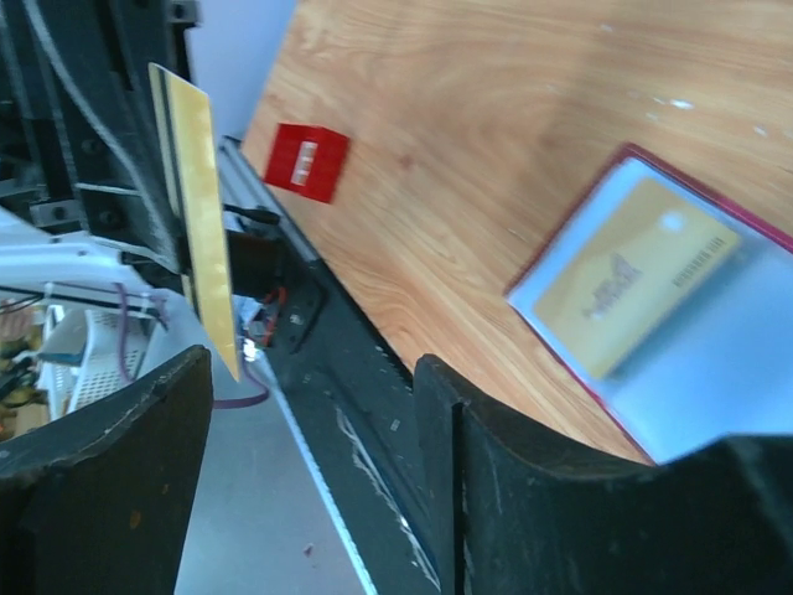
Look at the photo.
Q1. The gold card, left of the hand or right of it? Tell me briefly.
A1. Left, no doubt.

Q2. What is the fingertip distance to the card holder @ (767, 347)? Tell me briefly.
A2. Around 7.3 inches, I'd say.

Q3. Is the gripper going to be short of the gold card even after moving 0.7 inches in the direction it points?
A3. Yes

